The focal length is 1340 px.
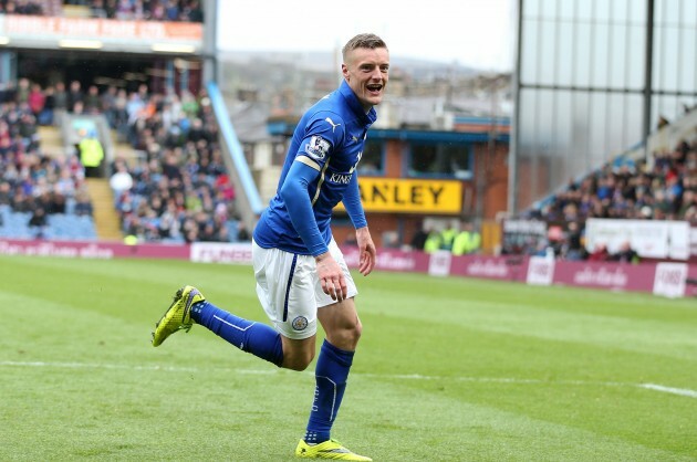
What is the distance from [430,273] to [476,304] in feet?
47.4

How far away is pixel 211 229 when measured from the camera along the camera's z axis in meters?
42.6

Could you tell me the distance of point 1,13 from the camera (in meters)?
51.2

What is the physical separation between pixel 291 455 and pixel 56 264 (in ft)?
82.3

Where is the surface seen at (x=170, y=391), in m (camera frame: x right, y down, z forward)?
(-1.28, 1.16, 9.63)

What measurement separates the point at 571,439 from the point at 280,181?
95.9 inches

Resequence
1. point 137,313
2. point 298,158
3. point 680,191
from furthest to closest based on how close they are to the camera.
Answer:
point 680,191, point 137,313, point 298,158

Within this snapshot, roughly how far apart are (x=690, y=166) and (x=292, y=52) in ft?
66.3

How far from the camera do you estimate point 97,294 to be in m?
20.6

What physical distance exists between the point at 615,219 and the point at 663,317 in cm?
1407

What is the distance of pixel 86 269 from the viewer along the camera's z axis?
1174 inches

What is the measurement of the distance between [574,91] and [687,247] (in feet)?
49.7

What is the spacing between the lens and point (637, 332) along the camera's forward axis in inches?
695

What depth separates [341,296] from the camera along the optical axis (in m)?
6.48

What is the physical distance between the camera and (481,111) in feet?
195

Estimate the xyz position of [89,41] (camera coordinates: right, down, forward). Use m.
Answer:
(-9.97, -7.29, 51.50)

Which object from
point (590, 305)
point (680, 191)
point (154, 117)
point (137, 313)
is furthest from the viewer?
point (154, 117)

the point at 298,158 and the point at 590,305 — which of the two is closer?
the point at 298,158

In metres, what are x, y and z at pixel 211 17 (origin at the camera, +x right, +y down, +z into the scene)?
(-5.40, -8.45, 52.91)

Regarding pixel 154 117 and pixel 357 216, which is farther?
pixel 154 117

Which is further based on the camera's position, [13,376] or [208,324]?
[13,376]

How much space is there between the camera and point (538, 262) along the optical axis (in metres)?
33.4

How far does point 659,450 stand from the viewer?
7684 millimetres
